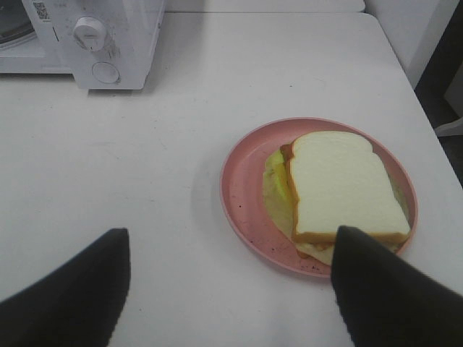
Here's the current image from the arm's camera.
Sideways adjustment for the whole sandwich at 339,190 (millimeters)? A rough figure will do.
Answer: Right 111 mm.
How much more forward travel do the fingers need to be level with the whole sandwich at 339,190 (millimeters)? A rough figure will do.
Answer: Roughly 217 mm.
